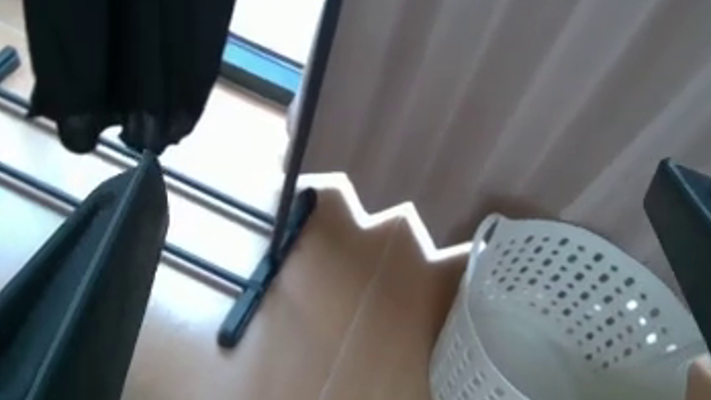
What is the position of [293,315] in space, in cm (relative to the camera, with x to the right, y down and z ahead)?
(-11.8, 22.1, 125.8)

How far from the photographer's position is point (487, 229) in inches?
43.82

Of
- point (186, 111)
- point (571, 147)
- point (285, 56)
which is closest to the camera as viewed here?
point (186, 111)

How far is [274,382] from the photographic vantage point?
3.859ft

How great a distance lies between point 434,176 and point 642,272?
44.8cm

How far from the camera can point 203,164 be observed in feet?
4.716

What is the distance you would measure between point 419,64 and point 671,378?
2.267 feet

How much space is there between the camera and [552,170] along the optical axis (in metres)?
1.211

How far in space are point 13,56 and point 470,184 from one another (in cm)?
105.0

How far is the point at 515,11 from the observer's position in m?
1.008

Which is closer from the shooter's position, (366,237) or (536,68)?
(536,68)

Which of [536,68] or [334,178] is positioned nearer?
[536,68]

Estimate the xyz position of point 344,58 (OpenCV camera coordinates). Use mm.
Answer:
(-20, -264, 1232)

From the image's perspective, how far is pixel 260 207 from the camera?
1.404m

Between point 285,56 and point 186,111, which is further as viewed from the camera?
point 285,56

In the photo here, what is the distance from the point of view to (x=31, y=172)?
134.4cm

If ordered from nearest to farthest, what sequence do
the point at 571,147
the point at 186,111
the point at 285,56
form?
the point at 186,111
the point at 571,147
the point at 285,56

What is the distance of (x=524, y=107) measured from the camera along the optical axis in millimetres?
1117

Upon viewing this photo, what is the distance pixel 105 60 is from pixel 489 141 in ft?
2.286

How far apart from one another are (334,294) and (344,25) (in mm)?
516

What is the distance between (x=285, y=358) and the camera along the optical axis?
3.956ft

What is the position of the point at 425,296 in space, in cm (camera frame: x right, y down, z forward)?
(14.7, 20.1, 135.9)

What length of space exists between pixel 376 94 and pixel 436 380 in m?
0.544
